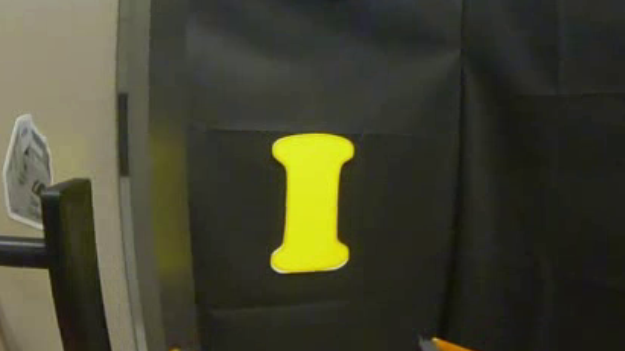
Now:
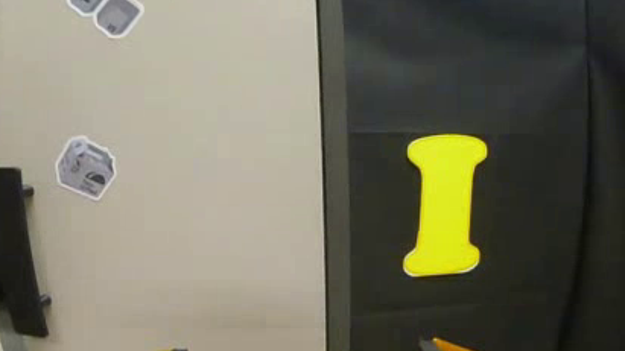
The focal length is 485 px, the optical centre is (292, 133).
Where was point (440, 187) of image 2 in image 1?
[306, 185]
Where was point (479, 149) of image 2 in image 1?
[346, 148]
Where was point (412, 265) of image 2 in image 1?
[280, 261]
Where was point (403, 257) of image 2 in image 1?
[270, 254]
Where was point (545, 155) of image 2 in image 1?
[415, 155]
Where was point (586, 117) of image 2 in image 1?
[458, 119]
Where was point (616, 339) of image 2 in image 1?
[495, 337]
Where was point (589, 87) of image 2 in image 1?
[462, 89]
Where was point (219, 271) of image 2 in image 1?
hidden
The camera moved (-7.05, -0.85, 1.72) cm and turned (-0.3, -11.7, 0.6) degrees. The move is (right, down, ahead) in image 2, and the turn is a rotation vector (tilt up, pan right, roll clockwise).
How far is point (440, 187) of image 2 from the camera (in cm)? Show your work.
Same point in image 1: (306, 185)
Lens distortion: too large to triangulate
Depth ≈ 91.4 cm
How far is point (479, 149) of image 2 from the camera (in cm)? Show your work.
Same point in image 1: (346, 148)
Lens distortion: too large to triangulate
Depth ≈ 92.0 cm
